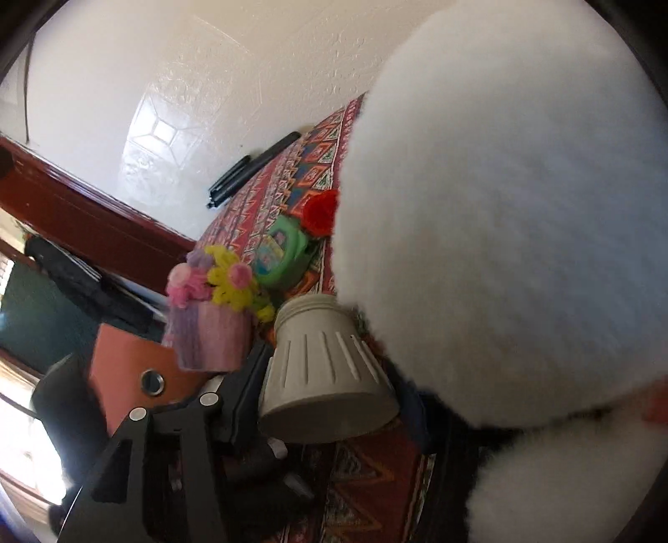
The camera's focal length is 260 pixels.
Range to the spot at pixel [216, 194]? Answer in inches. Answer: 21.3 in or so.
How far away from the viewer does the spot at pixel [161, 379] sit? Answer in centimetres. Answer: The spot at pixel [161, 379] sits about 18.4 cm away.
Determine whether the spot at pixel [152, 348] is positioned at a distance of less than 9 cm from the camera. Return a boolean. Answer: false
